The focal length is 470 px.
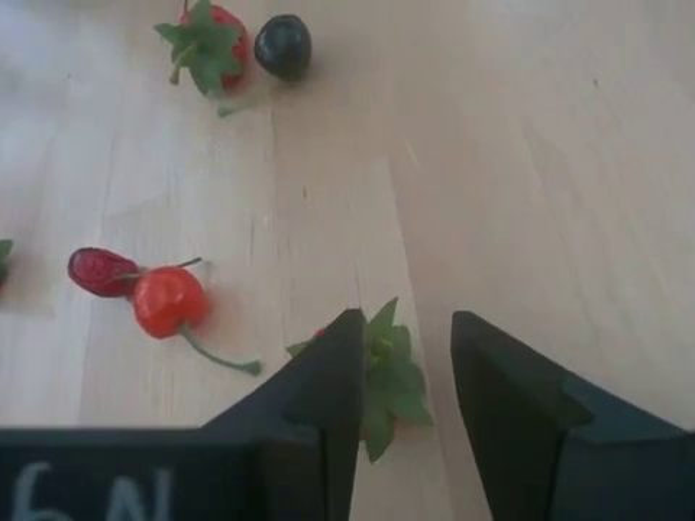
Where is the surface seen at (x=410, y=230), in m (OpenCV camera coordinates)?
(0.021, -0.010, 0.154)

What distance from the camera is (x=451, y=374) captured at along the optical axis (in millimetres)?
132

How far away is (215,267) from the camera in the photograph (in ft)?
0.60

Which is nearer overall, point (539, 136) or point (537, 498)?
point (537, 498)

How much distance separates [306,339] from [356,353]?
0.07 metres

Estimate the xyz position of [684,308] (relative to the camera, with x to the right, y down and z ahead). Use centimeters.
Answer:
(8.5, 1.2, 11.3)

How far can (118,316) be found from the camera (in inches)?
7.70

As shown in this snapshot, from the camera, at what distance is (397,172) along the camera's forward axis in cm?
16.4

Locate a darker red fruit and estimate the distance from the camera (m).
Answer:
[96,271], 0.184 m

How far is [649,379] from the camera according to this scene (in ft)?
0.36

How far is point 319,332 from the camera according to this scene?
0.15 m

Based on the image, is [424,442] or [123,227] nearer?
[424,442]

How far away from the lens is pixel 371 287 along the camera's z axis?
0.499 ft

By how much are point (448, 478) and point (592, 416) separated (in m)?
0.07

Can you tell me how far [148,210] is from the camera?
21.1cm

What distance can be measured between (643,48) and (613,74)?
12 mm

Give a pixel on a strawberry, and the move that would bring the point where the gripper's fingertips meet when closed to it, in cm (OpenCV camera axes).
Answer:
(209, 41), offset (-7.4, -11.2, 9.3)

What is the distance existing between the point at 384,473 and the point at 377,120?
12.1 centimetres

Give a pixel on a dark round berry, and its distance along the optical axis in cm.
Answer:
(281, 45), 18.7 cm

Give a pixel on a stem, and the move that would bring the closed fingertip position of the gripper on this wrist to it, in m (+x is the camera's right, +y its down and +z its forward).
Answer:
(203, 349), offset (-0.067, 0.014, 0.063)

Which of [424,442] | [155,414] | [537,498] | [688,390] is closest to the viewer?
[537,498]
